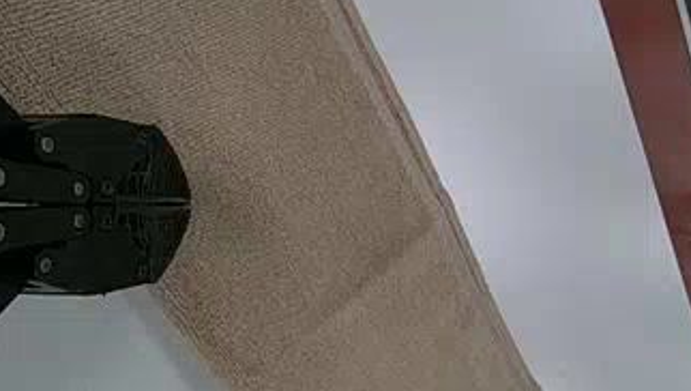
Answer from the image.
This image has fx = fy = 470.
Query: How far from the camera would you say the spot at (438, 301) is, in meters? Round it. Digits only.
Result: 0.30
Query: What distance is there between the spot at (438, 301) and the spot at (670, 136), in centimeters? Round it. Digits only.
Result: 274
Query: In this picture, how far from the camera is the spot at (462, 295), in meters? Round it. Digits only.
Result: 0.31
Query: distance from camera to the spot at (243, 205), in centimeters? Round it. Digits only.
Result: 23
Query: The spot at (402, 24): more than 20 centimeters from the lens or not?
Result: Yes.
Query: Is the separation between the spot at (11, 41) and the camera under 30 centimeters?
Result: Yes.
